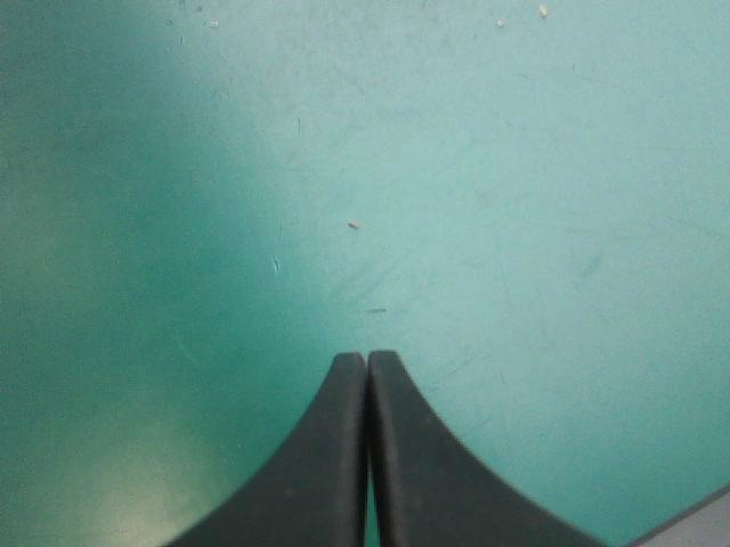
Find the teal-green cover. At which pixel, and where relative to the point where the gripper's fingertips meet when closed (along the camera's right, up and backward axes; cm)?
(492, 172), offset (6.0, 6.6, -14.5)

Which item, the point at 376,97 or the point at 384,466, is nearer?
the point at 384,466

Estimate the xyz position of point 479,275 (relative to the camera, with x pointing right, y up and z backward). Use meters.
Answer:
(0.054, -0.013, -0.254)

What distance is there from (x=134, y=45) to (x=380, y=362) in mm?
244

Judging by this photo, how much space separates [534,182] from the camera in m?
0.263

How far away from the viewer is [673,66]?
274 mm

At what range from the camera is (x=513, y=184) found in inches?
10.36

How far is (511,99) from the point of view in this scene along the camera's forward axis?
0.272 meters

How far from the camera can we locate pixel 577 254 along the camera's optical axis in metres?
0.255

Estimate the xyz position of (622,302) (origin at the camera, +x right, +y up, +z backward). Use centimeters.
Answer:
(11.5, -2.5, -24.9)

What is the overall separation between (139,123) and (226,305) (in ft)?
0.330

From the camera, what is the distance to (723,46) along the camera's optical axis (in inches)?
10.83

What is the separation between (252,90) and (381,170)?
75mm

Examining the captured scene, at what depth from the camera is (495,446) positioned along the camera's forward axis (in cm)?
23.7

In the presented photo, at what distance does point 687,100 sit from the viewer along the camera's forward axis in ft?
0.884

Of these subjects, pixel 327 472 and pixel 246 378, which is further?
pixel 246 378

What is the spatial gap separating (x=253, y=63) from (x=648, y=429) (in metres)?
0.244
